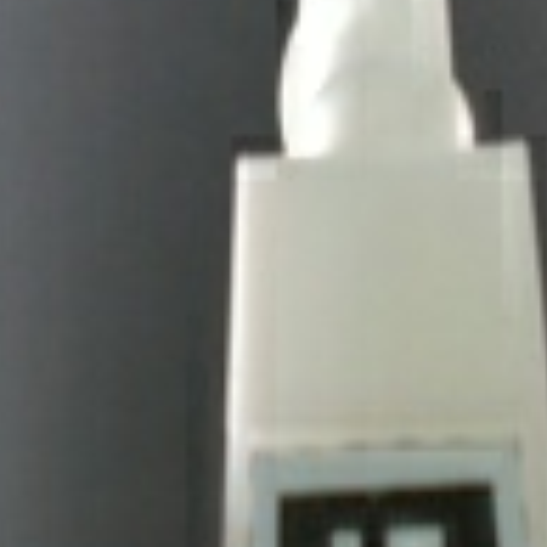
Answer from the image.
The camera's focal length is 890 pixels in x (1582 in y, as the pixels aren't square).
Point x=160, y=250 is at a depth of 312 mm.
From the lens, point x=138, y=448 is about 367 mm away.
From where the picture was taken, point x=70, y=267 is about 322 mm away.
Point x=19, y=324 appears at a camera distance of 339 mm.
